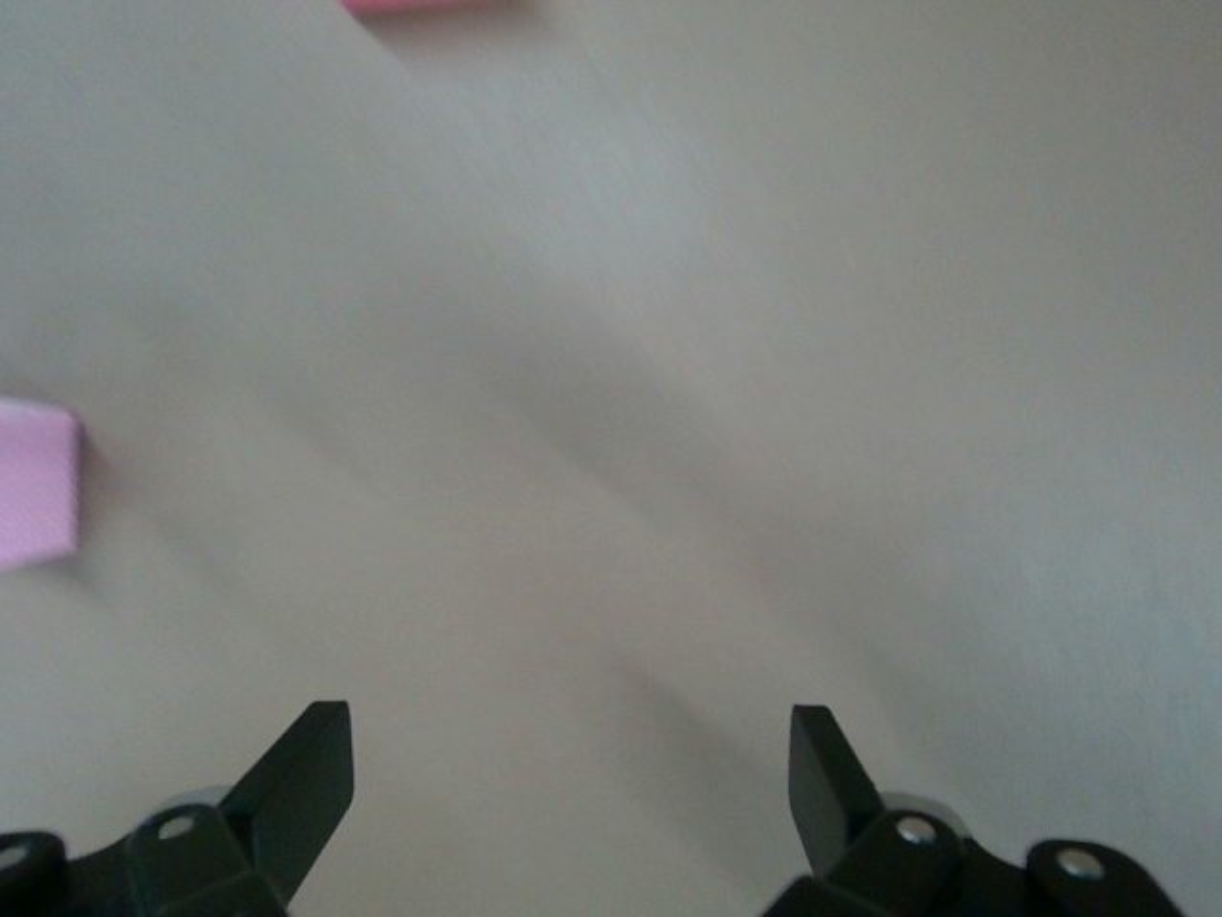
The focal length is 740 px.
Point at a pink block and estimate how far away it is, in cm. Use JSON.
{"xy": [41, 434], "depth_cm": 29.6}
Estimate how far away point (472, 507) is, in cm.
27.3
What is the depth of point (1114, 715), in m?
0.234
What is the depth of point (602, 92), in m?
0.244
